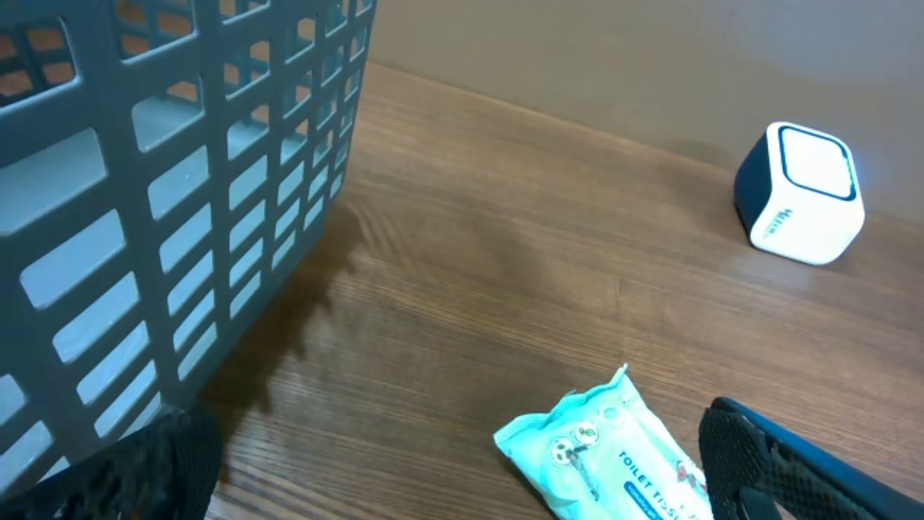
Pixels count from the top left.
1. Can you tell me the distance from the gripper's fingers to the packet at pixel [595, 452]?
15 cm.
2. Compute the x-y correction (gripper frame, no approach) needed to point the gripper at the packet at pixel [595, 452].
Right: 6 cm, then down: 11 cm.
